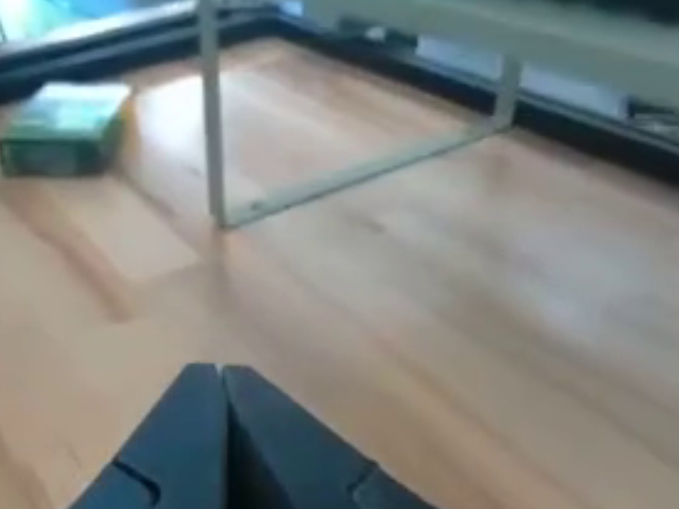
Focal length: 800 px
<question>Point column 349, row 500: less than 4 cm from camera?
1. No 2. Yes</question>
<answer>1</answer>
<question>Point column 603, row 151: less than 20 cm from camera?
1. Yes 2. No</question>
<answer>2</answer>
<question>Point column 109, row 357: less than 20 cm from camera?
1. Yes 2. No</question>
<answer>2</answer>
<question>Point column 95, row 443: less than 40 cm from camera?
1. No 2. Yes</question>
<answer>2</answer>
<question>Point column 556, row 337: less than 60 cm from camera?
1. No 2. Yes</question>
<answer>2</answer>
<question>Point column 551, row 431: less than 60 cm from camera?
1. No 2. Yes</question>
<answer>2</answer>
